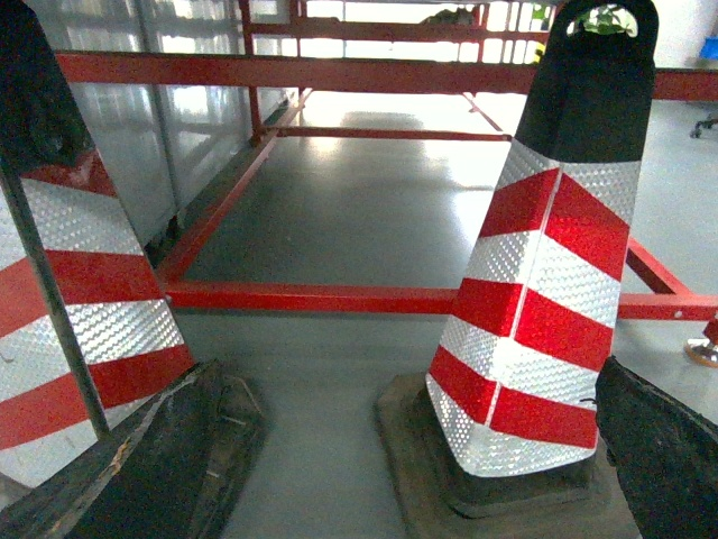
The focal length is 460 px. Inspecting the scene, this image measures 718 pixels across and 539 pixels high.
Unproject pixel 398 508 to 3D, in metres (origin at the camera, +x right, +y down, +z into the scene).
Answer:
(0.044, 0.335, 0.667)

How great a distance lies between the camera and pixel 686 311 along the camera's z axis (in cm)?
89.8

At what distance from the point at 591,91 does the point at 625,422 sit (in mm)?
424

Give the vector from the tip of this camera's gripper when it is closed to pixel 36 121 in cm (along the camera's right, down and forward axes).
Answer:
(-28.1, -15.3, 27.0)

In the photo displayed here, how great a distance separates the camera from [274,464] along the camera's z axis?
72.8 cm

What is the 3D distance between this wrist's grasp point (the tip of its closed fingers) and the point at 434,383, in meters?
0.640

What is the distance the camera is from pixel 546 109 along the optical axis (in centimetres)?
45.5

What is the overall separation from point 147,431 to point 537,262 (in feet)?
1.522

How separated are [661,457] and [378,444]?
0.726 m

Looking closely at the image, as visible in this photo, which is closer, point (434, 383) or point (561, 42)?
point (561, 42)

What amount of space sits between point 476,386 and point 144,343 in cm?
40.3

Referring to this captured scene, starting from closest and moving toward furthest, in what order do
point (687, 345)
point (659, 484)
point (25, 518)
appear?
point (25, 518), point (659, 484), point (687, 345)

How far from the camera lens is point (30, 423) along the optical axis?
46.2cm

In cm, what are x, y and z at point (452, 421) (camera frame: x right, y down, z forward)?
(11.8, 19.9, 64.0)

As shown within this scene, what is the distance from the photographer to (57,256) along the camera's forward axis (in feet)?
1.390

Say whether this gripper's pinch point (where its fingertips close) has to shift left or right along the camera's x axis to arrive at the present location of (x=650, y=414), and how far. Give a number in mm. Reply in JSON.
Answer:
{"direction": "right", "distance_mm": 43}

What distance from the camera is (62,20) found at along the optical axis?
865mm

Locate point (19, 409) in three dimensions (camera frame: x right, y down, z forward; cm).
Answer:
(-35.2, 13.0, 45.7)

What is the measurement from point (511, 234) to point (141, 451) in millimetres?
488

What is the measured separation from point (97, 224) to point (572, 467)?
2.208 feet

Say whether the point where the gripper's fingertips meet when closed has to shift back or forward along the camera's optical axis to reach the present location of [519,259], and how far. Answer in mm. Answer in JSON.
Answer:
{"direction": "forward", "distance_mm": 393}

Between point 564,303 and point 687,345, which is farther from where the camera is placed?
point 687,345

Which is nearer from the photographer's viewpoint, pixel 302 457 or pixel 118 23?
pixel 302 457

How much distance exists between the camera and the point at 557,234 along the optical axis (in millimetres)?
471

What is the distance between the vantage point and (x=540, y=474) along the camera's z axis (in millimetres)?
636

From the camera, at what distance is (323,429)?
78.9cm

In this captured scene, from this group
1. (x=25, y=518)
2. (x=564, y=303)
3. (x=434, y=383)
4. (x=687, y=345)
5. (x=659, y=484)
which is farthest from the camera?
(x=687, y=345)
